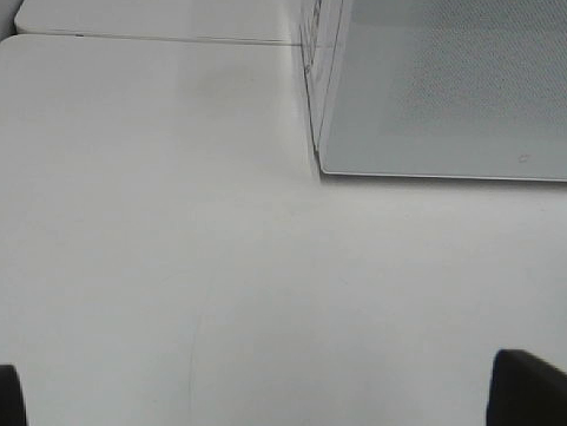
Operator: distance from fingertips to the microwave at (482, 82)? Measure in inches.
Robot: ~16.1 inches
